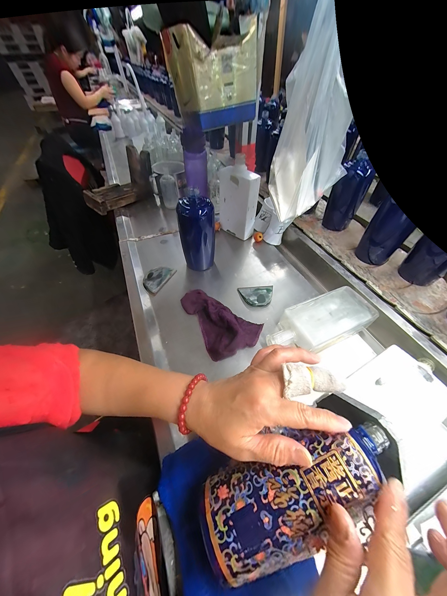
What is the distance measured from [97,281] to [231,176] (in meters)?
1.393

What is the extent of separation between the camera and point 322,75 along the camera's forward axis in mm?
275

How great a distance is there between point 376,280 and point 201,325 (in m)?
0.416

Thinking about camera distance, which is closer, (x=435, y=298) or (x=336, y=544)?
(x=336, y=544)

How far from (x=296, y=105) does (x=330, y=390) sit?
40.0 centimetres

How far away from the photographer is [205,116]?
0.407 meters

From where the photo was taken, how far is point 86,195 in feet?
2.298

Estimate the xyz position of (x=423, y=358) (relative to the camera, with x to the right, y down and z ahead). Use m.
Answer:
(0.355, 0.108, 0.358)

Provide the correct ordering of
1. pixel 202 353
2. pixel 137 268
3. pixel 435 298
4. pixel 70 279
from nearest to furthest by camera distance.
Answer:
pixel 202 353 → pixel 435 298 → pixel 137 268 → pixel 70 279

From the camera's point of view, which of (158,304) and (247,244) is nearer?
(158,304)

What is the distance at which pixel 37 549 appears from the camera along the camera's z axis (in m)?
0.136

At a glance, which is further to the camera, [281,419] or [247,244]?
[247,244]

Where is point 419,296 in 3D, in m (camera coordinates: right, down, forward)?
(0.433, -0.004, 0.447)

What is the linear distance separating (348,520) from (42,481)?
0.770ft

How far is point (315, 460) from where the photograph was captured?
0.582 feet

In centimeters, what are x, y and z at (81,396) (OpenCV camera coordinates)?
(-17.6, 12.2, 25.0)

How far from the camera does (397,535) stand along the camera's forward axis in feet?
0.456

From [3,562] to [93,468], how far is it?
0.080 metres

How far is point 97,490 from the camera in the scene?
0.188m

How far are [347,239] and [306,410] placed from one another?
557mm

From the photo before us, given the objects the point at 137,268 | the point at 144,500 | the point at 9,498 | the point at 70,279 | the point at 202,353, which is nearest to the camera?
the point at 9,498

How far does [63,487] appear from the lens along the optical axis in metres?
0.168

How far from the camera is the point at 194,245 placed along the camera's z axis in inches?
19.89
